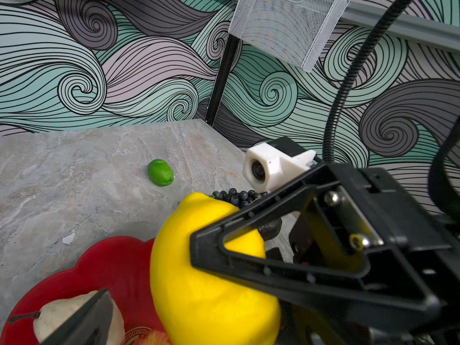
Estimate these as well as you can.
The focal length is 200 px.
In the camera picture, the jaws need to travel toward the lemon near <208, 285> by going up.
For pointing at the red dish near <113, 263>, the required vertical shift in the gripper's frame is down.
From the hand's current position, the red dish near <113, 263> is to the left.
